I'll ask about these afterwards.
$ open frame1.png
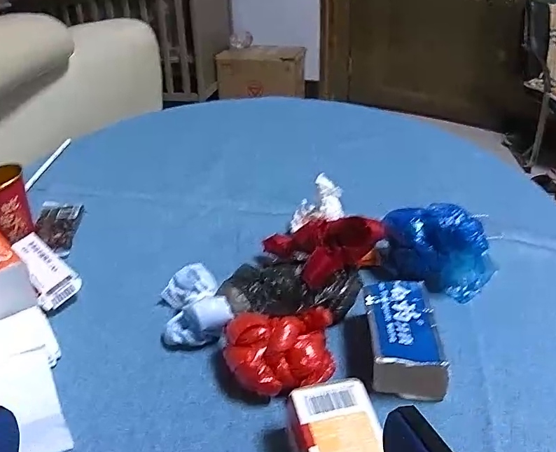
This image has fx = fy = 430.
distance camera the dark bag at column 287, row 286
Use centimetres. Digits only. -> 32.5
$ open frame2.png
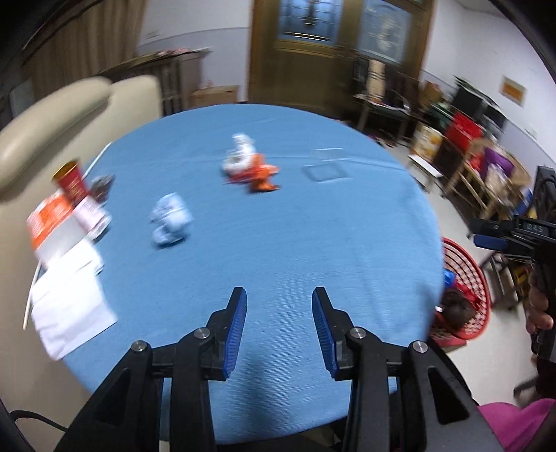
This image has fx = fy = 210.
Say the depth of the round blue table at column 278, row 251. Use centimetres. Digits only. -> 26.1
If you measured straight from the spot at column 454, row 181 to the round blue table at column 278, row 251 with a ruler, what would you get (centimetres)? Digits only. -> 196.9
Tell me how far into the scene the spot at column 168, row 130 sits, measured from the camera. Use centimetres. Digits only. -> 49.1
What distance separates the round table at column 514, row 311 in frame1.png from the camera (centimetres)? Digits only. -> 37.7
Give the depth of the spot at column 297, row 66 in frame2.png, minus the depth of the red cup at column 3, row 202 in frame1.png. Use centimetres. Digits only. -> 147.9
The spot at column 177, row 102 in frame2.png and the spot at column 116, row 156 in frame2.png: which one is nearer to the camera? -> spot at column 116, row 156 in frame2.png
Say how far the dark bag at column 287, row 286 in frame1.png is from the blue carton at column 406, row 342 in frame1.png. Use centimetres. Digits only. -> 9.9
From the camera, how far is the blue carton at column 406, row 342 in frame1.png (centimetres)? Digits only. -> 29.1
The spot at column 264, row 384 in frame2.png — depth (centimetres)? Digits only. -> 16.3
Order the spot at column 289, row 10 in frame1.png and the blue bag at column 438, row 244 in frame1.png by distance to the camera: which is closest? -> blue bag at column 438, row 244 in frame1.png
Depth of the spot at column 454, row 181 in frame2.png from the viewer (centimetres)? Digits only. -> 133.9
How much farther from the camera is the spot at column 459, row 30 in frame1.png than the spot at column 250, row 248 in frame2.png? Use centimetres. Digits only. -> 205.2
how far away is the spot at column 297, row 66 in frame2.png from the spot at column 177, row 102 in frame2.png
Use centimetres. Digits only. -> 142.7
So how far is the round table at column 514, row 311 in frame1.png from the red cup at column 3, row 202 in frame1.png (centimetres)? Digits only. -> 54.3
